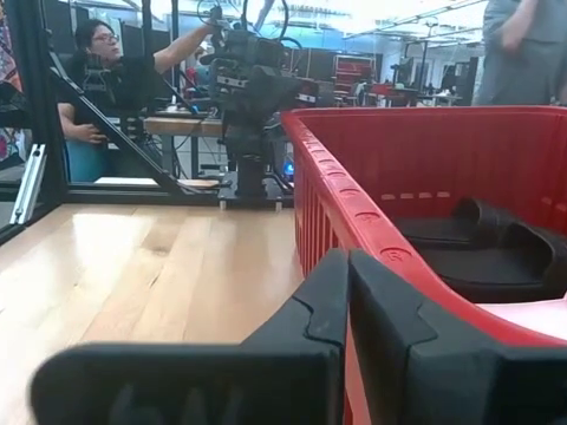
1. I need to know whether the black slide seen at (526, 270) is less than 190 mm from the hand's fingertips. Answer in JSON.
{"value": false}
